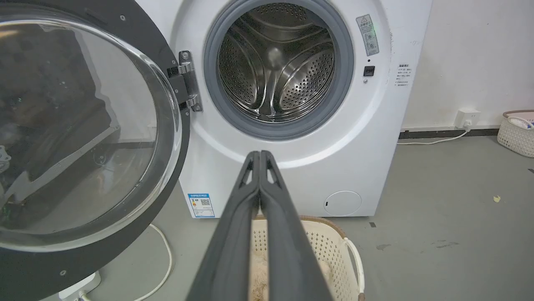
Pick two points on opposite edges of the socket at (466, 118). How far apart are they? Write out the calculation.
True span ≈ 11.2 cm
Opposite edges: (456, 117), (479, 120)
Span in pixels = √((479 − 456)² + (120 − 117)²) = 23 px
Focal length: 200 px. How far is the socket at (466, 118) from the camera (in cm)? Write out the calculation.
Distance from the camera = focal length × true span ÷ span in pixels = 200 × 11.2 ÷ 23 = 97.4 cm
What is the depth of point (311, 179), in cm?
58.2
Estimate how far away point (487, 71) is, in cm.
88.8
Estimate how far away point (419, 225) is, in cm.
63.4
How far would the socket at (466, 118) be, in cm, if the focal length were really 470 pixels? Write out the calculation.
Distance from the camera = focal length × true span ÷ span in pixels = 470 × 11.2 ÷ 23 = 228.9 cm
